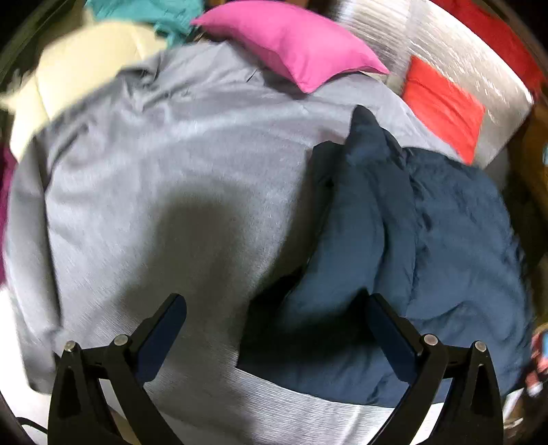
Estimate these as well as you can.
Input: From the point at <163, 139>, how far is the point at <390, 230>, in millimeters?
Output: They're about 258 millimeters apart.
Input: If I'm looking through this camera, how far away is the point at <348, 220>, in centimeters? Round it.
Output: The camera is 12 centimeters from the point at <348, 220>.
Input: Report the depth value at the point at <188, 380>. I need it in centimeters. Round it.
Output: Depth: 11 centimeters.
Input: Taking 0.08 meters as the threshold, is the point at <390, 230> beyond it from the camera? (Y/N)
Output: Y
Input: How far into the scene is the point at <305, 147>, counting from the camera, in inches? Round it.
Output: Close to 10 inches.
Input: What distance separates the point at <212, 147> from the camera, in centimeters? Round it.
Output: It's 22 centimeters away.
